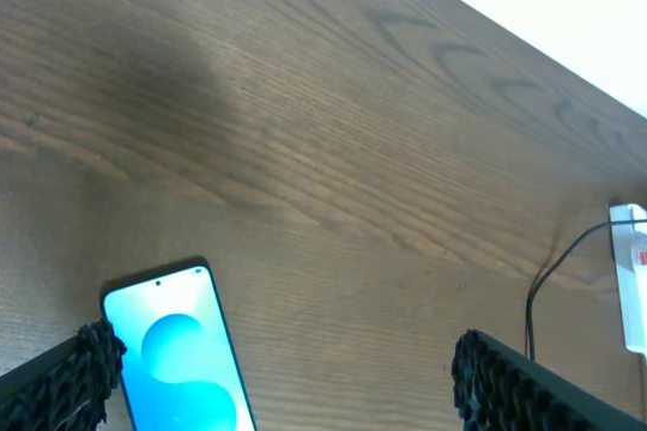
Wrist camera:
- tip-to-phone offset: 68 mm to the left, 145 mm down, 109 mm forward
